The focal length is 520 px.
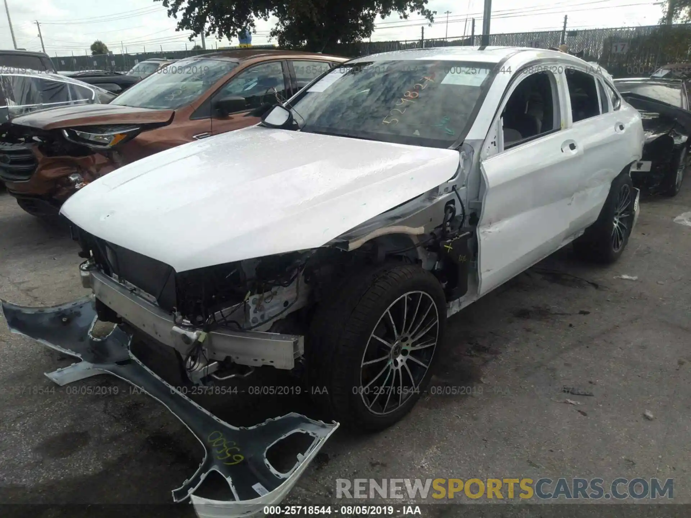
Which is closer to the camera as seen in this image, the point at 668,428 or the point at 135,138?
the point at 668,428

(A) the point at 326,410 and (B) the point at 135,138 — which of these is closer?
(A) the point at 326,410

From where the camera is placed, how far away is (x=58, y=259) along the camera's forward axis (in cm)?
504

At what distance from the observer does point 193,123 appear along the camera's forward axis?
518 centimetres

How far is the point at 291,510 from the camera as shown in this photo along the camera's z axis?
2262mm

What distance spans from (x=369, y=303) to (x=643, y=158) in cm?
624

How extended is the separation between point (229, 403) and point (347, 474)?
840mm

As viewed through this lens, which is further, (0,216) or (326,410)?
(0,216)

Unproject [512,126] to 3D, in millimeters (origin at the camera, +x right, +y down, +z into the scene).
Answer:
(1089, -862, 3385)

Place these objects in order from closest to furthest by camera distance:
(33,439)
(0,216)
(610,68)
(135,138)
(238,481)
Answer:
1. (238,481)
2. (33,439)
3. (135,138)
4. (0,216)
5. (610,68)

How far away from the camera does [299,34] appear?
14438 mm

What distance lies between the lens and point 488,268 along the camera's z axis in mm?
3074

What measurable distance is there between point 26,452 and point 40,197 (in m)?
3.23

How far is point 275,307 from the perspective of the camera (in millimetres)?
2395

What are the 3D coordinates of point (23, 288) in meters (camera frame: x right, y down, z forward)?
(-2.73, 0.25, 4.39)

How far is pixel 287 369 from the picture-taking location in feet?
7.39

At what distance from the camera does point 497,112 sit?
307cm

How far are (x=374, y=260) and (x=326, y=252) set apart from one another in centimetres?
25

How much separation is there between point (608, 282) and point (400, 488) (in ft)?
10.4

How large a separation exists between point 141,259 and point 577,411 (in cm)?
246

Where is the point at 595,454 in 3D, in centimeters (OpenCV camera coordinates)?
(124, 98, 259)

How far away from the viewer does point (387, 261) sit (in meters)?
2.63

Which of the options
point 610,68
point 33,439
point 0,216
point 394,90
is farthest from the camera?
point 610,68
